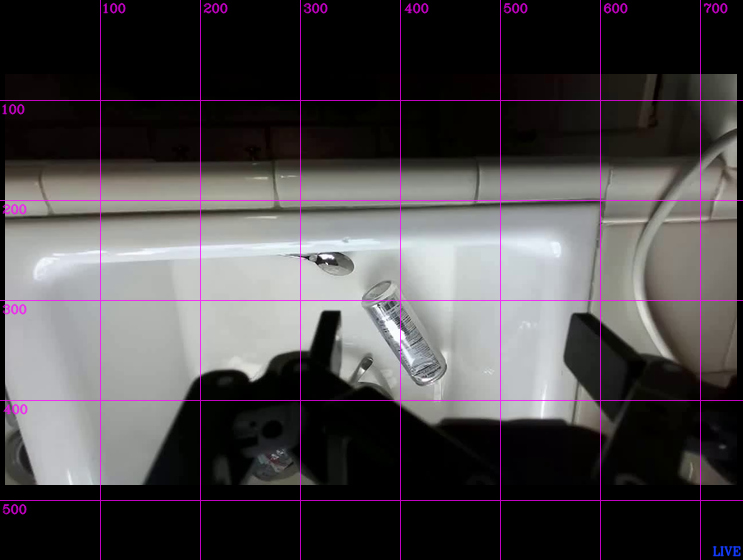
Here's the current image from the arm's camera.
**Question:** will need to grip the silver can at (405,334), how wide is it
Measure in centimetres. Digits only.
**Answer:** 5.1

